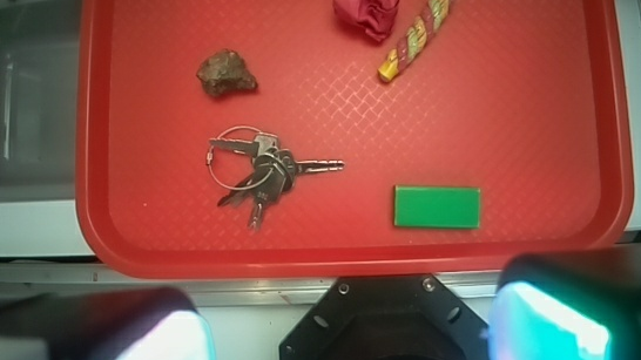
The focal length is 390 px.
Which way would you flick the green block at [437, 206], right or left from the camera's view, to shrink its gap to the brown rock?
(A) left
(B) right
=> A
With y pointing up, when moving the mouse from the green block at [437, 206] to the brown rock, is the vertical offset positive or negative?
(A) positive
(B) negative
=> A
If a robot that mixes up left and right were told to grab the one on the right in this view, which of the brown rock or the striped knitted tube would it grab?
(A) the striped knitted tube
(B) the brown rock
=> B
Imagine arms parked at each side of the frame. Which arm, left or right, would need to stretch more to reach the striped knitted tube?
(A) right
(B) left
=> B
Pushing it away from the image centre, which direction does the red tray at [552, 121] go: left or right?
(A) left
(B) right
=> B
